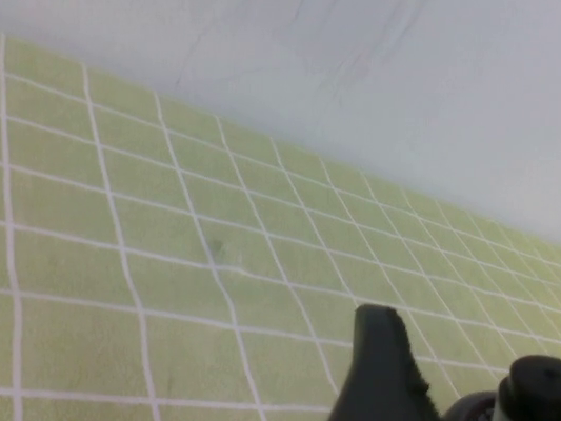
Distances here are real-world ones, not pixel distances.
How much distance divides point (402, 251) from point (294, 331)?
0.17m

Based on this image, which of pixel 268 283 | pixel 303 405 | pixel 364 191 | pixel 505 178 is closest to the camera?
pixel 303 405

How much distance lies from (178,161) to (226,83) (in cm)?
9.9

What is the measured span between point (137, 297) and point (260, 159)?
0.647 ft

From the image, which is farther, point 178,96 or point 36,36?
point 178,96

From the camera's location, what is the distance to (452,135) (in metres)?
0.56

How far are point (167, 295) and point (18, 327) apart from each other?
0.07m

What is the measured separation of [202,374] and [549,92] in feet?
1.43

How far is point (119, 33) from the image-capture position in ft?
1.35

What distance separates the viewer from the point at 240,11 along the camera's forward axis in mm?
426

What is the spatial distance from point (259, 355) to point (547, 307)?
13.53 inches

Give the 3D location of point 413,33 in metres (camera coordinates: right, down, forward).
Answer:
(0.098, -0.132, 0.478)

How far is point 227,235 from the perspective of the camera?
0.35 m

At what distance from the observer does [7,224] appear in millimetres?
264

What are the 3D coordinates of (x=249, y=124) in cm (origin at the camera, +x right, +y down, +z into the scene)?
(-2.3, -6.5, 48.4)

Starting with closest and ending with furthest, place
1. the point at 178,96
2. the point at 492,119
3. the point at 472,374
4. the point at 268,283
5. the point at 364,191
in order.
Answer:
the point at 268,283 < the point at 472,374 < the point at 178,96 < the point at 364,191 < the point at 492,119

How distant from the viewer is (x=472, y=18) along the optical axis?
0.48m

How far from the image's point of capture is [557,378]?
10.5 cm

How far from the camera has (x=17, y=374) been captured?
213mm

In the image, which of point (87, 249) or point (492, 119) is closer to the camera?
point (87, 249)

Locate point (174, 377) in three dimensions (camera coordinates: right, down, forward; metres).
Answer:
(-0.041, 0.065, 0.249)

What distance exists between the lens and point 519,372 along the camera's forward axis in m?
0.11
